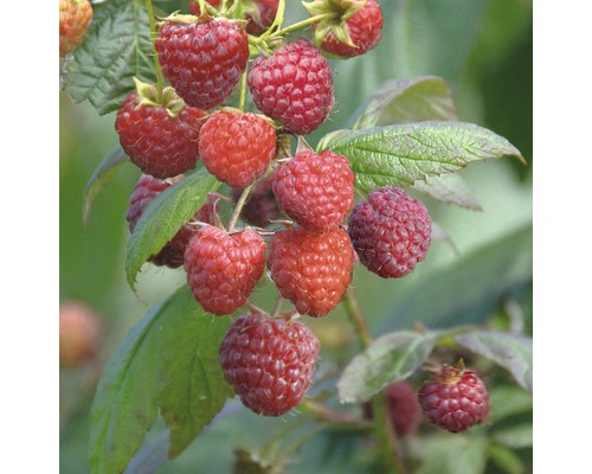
1. please estimate depth for the raspberry at <269, 362>
(a) 0.62m (b) 0.39m
b
2. please estimate depth for the green leaf at <414, 151>
(a) 0.38m (b) 0.22m (c) 0.13m
a
3. is the raspberry at <269, 362> thinner than 0.01m across
(a) No (b) Yes
a
4. If I drew a straight line from the green leaf at <414, 151> to the raspberry at <269, 362>, how long would it be?
(a) 0.09m (b) 0.06m
b
